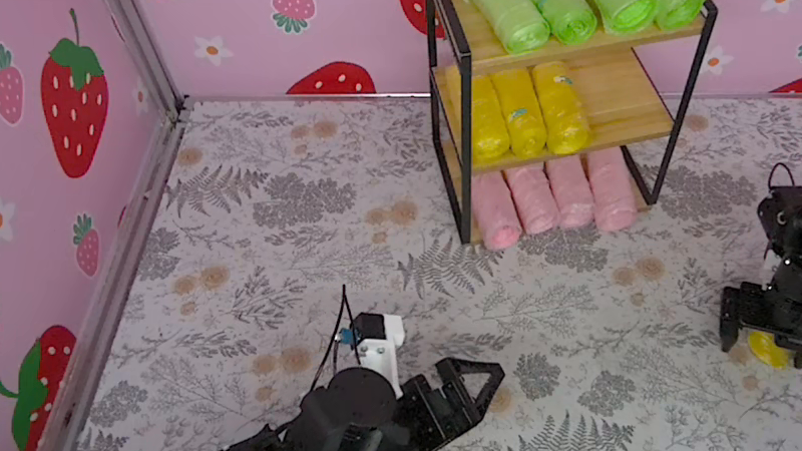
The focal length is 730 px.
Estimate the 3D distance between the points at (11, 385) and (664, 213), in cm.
87.5
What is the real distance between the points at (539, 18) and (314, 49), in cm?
51.6
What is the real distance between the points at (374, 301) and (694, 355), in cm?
42.7
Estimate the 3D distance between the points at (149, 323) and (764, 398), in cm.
80.1
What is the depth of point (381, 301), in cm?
99.4
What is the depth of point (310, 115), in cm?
121.4
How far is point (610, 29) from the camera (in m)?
0.811
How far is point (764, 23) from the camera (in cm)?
114.6
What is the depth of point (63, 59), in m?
0.960
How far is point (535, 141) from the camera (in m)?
0.908
